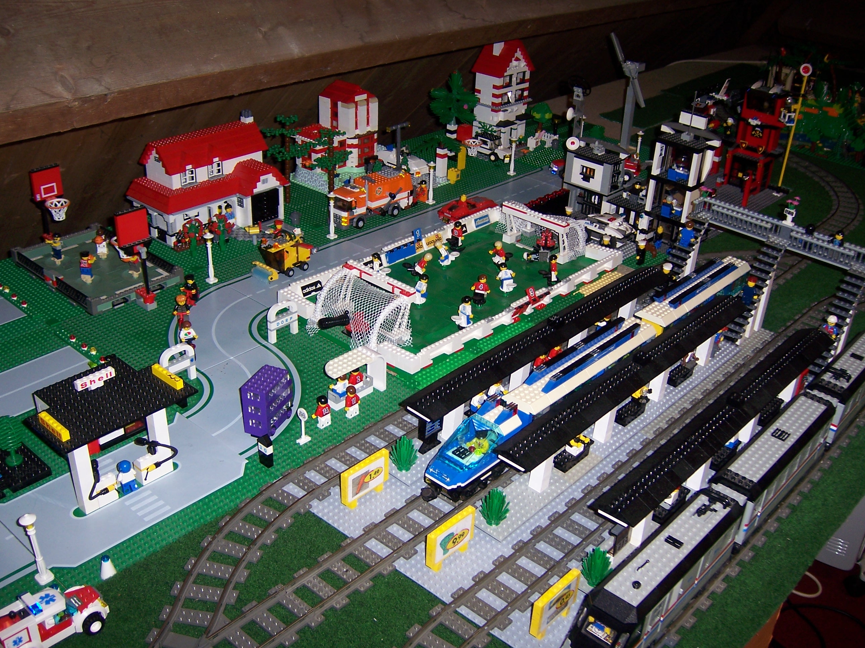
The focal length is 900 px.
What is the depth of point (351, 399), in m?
1.125
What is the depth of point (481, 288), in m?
1.375
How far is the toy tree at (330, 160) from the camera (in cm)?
164.4
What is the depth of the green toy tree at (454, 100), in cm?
195.8
